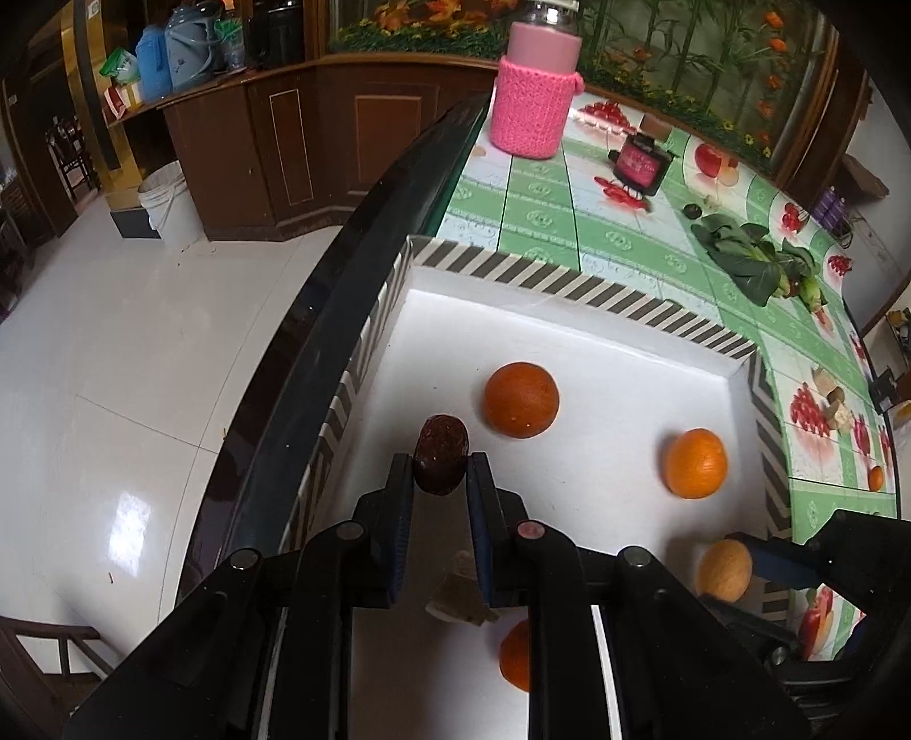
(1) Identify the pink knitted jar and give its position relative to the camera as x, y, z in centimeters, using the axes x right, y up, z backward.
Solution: [8.7, 25.1, -24.4]
